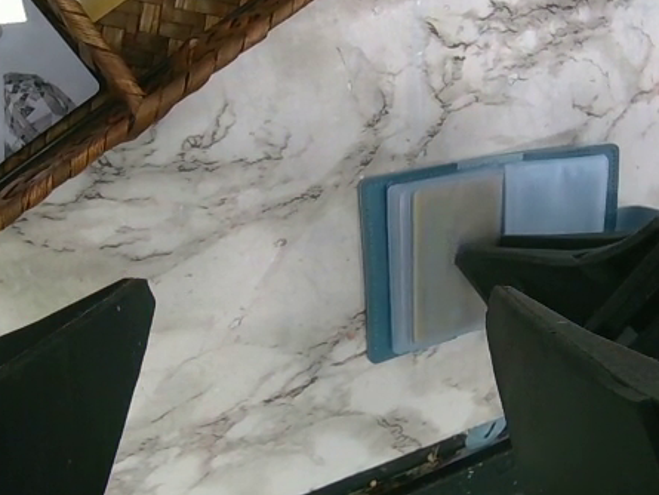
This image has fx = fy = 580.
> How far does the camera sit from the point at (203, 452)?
Close to 29cm.
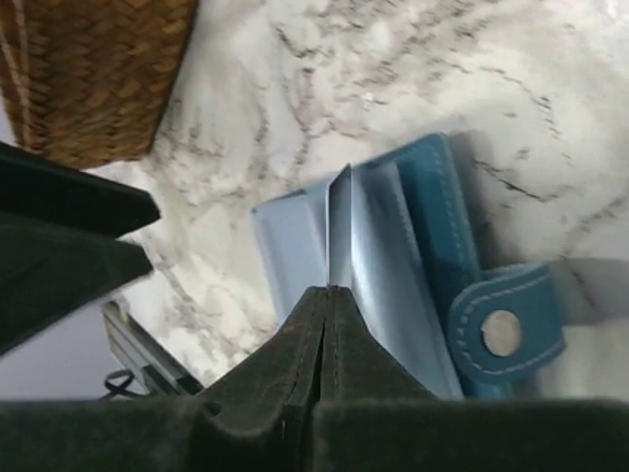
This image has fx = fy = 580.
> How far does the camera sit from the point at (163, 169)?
Close to 41cm.
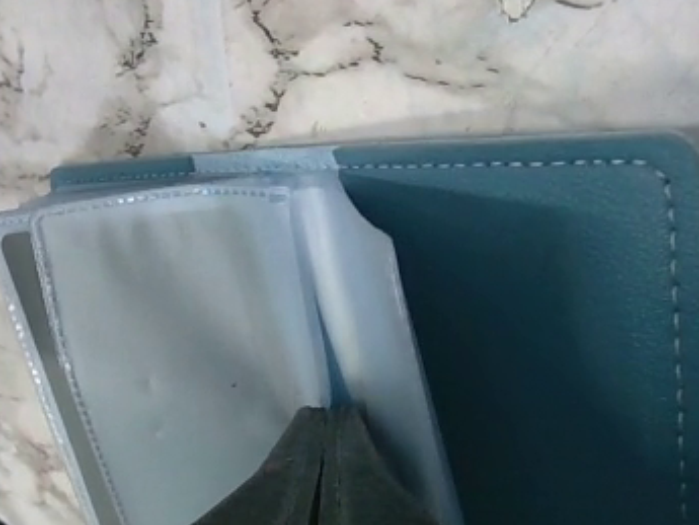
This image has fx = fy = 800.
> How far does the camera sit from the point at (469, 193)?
Close to 11cm.
